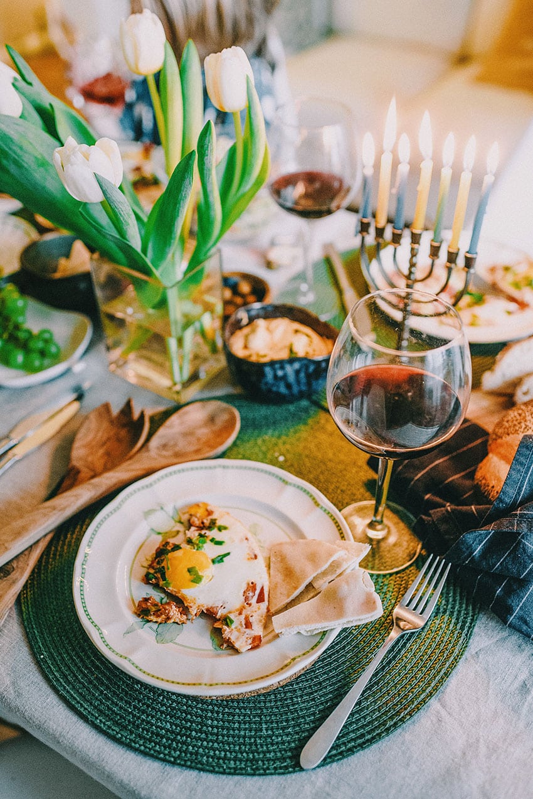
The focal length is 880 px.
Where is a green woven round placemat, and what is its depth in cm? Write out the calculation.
Position in the image: (283, 705)
Endpoints: (50, 682), (465, 596)
Size in the image = sqrt((465 - 50)**2 + (682 - 596)**2) = 424 px
True size ~ 30.1 cm
Depth = focal length * true size / size in the image = 880 * 30.1 / 424 = 62.5 cm
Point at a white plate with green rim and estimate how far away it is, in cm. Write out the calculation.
Position in the image: (195, 638)
Endpoints: (106, 658), (298, 477)
Size in the image = sqrt((298 - 106)**2 + (658 - 477)**2) = 264 px
True size ~ 19.9 cm
Depth = focal length * true size / size in the image = 880 * 19.9 / 264 = 66.3 cm
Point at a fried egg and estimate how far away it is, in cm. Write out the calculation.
Position in the image: (216, 573)
Endpoints: (180, 515), (260, 643)
Size in the image = sqrt((260 - 180)**2 + (643 - 515)**2) = 151 px
True size ~ 11.0 cm
Depth = focal length * true size / size in the image = 880 * 11.0 / 151 = 64.1 cm
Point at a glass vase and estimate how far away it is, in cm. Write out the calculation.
Position in the image: (161, 327)
Endpoints: (93, 257), (211, 376)
Size in the image = sqrt((211 - 93)**2 + (376 - 257)**2) = 168 px
True size ~ 16.6 cm
Depth = focal length * true size / size in the image = 880 * 16.6 / 168 = 87.0 cm
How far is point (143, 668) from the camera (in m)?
0.605
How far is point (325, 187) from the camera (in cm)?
94.5
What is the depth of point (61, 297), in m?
0.958
